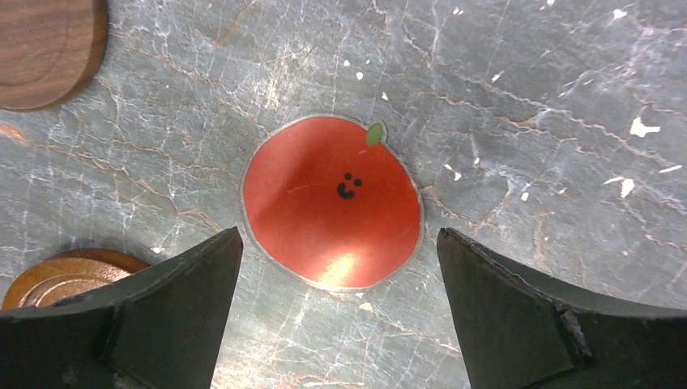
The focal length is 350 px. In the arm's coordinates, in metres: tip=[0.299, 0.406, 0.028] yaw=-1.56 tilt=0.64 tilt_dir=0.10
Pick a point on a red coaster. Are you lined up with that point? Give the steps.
Red coaster: at (332, 204)
Where the gripper would land if lowered straight down: (340, 223)
Error right in the image ~ -0.004 m
Error up in the image ~ 0.009 m
Image right, in the arm's axes = (cos(yaw), sin(yaw)) = (cos(-1.56), sin(-1.56)) = (0.011, -1.000)
Image up, in the arm's axes = (-sin(yaw), cos(yaw)) = (1.000, 0.011)
Move = error right * image right + error up * image up = -0.004 * (0.011, -1.000) + 0.009 * (1.000, 0.011) = (0.009, 0.004) m
Goal = tip + move = (0.299, 0.406) + (0.009, 0.004) = (0.308, 0.410) m
Length of the move = sqrt(0.009**2 + 0.004**2) = 0.010 m
Lined up (within 0.02 m)? 0.010 < 0.02, so yes
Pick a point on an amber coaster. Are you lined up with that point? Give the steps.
Amber coaster: at (82, 269)
Where the gripper would land if lowered straight down: (340, 223)
Error right in the image ~ -0.128 m
Error up in the image ~ -0.026 m
Image right, in the arm's axes = (cos(yaw), sin(yaw)) = (cos(-1.56), sin(-1.56)) = (0.011, -1.000)
Image up, in the arm's axes = (-sin(yaw), cos(yaw)) = (1.000, 0.011)
Move = error right * image right + error up * image up = -0.128 * (0.011, -1.000) + (-0.026) * (1.000, 0.011) = (-0.027, 0.128) m
Goal = tip + move = (0.299, 0.406) + (-0.027, 0.128) = (0.272, 0.534) m
Length of the move = sqrt((-0.027)**2 + 0.128**2) = 0.131 m
Lined up (within 0.02 m)? 0.131 >= 0.02, so no
